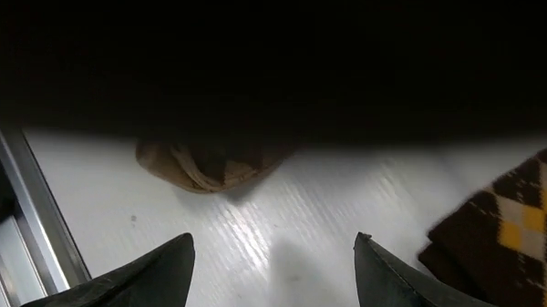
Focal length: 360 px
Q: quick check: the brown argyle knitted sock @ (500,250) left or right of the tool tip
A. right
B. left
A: A. right
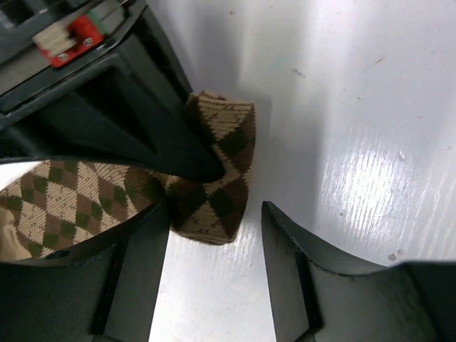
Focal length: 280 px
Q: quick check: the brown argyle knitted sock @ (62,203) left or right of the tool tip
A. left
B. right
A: A. left
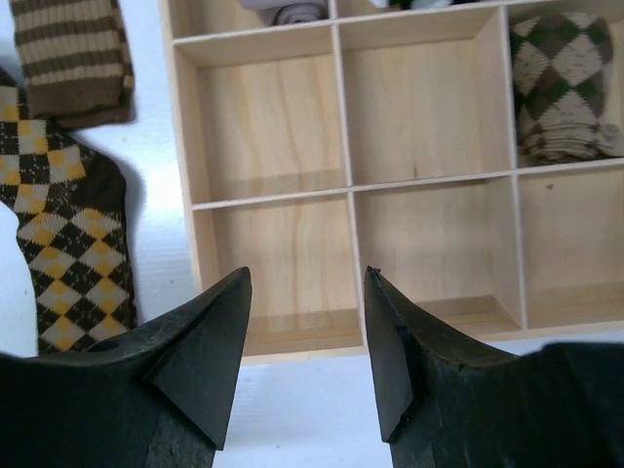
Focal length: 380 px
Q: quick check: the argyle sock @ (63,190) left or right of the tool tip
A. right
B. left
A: B. left
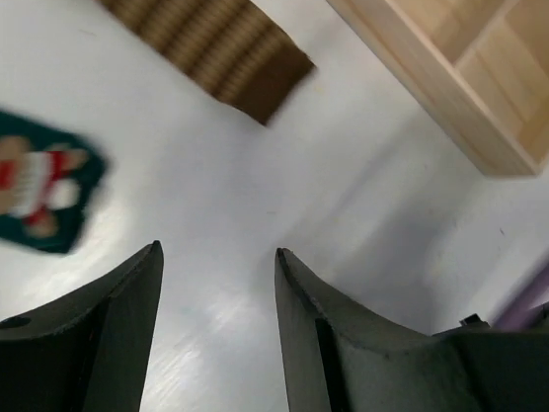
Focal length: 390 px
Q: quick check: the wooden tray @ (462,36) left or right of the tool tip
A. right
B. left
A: A. right
